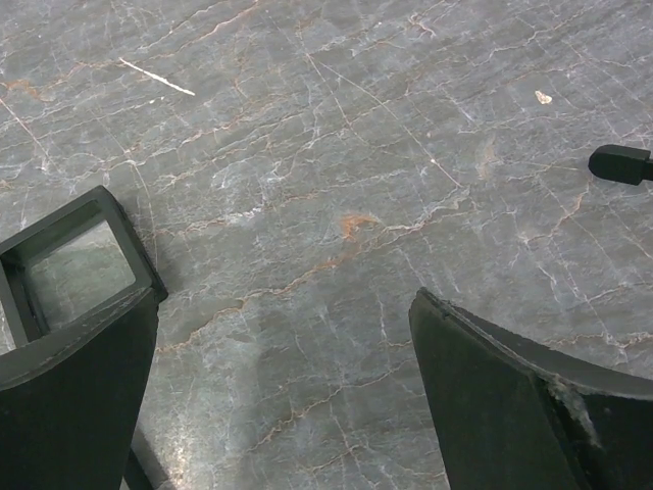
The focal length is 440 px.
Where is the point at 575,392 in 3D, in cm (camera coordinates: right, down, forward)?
(3.7, 2.2, 6.8)

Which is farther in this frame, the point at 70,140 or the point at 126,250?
the point at 70,140

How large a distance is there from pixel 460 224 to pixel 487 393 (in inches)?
5.36

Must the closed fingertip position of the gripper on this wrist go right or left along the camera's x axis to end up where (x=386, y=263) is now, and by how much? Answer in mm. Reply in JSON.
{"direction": "right", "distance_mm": 43}

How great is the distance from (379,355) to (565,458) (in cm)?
13.1

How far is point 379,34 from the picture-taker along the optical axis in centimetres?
27.5

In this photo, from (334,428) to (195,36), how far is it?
25.7 centimetres

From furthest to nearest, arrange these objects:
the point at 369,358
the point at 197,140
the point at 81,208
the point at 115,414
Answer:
the point at 197,140 > the point at 81,208 > the point at 369,358 > the point at 115,414

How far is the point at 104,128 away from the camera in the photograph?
0.264 metres

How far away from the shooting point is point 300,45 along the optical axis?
0.908 ft

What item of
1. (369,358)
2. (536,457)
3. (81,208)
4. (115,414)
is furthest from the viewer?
(81,208)

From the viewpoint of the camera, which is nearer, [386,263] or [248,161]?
[386,263]

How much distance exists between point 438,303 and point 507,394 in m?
0.043

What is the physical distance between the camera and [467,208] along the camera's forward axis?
225 mm

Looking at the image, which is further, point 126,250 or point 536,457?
point 126,250

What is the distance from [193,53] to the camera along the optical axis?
282 mm

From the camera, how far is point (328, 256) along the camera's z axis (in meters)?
0.220

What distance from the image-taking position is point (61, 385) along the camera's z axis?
8.2cm

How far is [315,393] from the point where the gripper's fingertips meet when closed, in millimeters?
67

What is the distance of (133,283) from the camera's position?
0.723ft

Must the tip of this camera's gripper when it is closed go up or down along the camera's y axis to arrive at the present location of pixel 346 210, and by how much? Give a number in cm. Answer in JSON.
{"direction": "up", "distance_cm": 3.5}

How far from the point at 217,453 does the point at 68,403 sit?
0.118 m

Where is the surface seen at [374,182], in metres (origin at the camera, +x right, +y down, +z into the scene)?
(0.025, -0.033, 0.234)

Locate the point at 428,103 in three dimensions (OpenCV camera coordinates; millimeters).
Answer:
(56, -79, 251)

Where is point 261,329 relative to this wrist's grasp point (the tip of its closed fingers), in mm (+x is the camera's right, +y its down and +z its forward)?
(-16, 23, 59)

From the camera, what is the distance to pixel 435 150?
0.239m

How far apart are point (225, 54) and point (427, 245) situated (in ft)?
0.583
